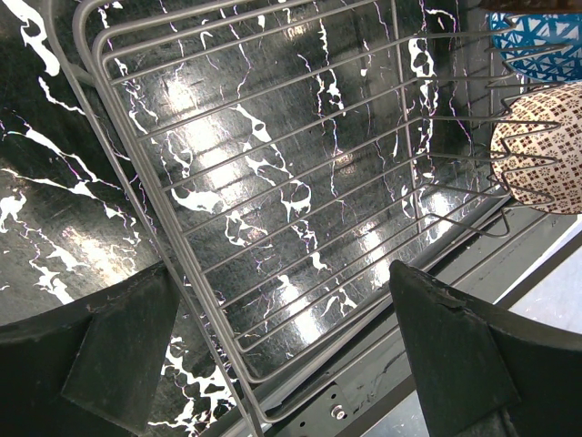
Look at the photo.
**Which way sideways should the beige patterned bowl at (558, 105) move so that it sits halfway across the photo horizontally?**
Left.

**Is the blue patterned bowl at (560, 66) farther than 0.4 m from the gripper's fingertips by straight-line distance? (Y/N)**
N.

